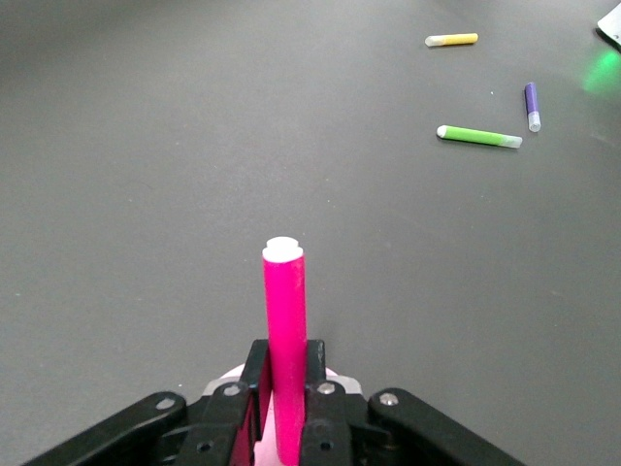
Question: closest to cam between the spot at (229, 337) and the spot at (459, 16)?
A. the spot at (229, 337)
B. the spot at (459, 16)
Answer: A. the spot at (229, 337)

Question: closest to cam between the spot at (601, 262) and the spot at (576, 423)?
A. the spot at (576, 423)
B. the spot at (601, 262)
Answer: A. the spot at (576, 423)

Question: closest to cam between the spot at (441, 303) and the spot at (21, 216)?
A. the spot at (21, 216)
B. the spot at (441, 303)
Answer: A. the spot at (21, 216)

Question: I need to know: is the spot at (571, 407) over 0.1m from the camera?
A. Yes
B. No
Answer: A. Yes

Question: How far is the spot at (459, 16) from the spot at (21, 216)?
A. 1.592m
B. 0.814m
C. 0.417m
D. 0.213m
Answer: B. 0.814m

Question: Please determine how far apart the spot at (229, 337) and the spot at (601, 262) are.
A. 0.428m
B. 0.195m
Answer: A. 0.428m

